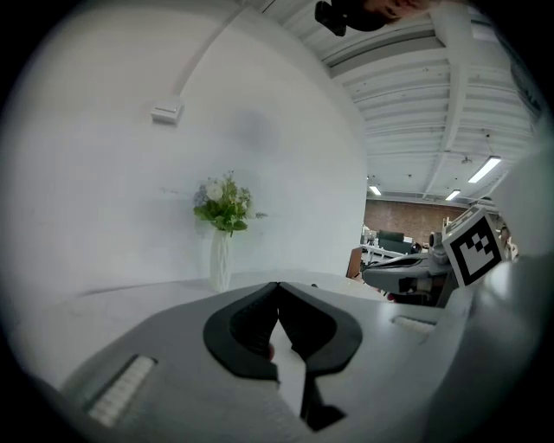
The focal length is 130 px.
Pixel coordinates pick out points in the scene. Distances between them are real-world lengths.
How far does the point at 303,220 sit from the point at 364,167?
1342 millimetres

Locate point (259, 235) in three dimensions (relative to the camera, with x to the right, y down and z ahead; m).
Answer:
(-0.075, 0.068, 0.570)

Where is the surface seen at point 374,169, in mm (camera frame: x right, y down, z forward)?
(2758, -1445, 3010)

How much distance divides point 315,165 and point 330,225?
45.5 centimetres

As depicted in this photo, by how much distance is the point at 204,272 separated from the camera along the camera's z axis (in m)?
0.439

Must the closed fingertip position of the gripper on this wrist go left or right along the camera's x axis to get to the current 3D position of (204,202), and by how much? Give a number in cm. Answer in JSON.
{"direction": "left", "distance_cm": 19.7}

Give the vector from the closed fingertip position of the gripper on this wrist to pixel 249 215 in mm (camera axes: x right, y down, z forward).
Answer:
(-80, -68, 240)

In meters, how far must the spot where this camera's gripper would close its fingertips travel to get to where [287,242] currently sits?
0.580

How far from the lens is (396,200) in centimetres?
405.9

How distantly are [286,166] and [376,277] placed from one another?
0.588 m

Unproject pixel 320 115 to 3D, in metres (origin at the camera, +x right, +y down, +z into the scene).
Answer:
(0.316, -0.747, 0.750)

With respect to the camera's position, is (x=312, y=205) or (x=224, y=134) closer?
(x=224, y=134)

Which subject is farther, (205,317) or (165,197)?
(165,197)

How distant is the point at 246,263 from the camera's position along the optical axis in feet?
1.785

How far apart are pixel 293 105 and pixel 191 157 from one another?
0.616 m

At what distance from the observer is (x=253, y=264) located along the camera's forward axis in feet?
1.861

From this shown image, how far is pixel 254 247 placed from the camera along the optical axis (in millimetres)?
561

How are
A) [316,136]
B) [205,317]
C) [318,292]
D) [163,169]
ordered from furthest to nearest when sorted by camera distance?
1. [316,136]
2. [163,169]
3. [318,292]
4. [205,317]

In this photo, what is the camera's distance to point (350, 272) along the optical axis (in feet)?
4.489

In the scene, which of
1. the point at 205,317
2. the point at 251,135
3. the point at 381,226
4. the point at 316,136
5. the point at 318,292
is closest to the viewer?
the point at 205,317

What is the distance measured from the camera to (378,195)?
4.524m

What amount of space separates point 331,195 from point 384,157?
2.780 meters

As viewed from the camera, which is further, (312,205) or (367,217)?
(367,217)

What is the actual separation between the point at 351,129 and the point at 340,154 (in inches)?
20.27

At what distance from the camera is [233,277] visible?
492mm

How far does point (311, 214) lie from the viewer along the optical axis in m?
0.778

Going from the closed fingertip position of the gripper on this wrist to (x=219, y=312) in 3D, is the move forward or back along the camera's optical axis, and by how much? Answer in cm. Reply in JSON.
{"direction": "back", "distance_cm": 5.0}
